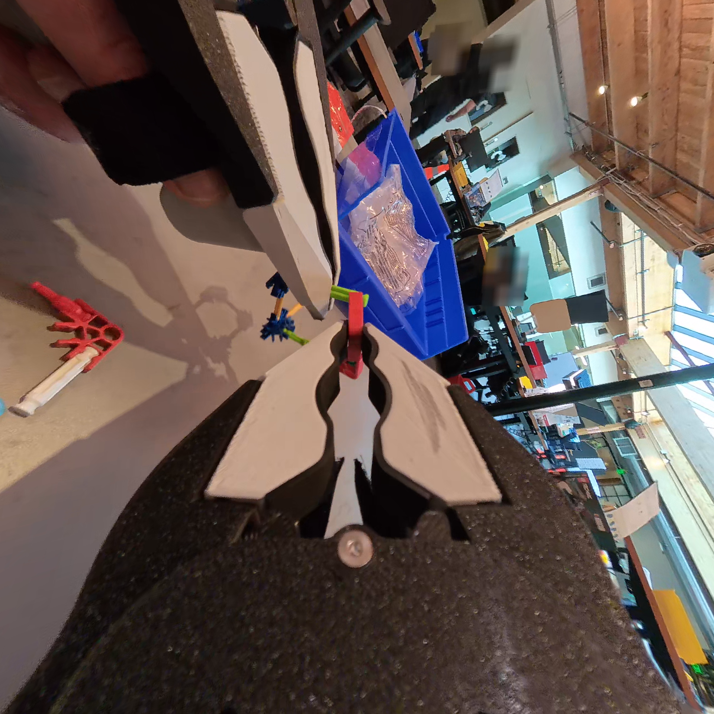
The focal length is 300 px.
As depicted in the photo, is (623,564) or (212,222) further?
(623,564)

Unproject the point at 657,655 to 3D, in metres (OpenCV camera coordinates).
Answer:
(1.580, 1.572, 1.576)

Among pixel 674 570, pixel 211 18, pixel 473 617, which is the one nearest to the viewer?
pixel 473 617

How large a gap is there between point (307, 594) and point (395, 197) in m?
0.437

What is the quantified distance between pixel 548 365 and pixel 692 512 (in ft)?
14.167

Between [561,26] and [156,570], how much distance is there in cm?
806.4

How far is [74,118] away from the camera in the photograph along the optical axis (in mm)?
78

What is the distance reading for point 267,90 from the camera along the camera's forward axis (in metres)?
0.088

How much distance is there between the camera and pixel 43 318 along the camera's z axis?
0.412 feet

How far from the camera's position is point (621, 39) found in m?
4.274

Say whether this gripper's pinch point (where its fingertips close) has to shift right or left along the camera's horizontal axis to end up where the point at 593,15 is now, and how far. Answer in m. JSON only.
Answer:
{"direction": "right", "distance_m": 3.659}

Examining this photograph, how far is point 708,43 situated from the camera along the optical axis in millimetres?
3190

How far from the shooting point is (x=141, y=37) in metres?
0.064

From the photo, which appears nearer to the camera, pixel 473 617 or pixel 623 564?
pixel 473 617

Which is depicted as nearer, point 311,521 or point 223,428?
point 223,428

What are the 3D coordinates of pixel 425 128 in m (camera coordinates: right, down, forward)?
(0.632, -2.120, 2.774)

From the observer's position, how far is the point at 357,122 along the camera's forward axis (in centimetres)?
277.4

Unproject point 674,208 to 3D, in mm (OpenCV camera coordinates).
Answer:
(4828, -2263, 4552)

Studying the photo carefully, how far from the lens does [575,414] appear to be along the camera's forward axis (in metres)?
2.970

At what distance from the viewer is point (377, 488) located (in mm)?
79

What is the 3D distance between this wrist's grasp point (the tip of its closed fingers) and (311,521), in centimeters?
14.6

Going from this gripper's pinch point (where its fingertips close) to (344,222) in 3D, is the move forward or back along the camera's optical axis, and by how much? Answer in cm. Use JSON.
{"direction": "forward", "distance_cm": 18.2}

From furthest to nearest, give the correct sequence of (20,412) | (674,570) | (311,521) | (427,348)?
(674,570)
(427,348)
(311,521)
(20,412)

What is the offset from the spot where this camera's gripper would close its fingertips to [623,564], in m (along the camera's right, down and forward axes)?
(1.656, 1.306, 1.710)

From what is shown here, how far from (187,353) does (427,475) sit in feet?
0.520
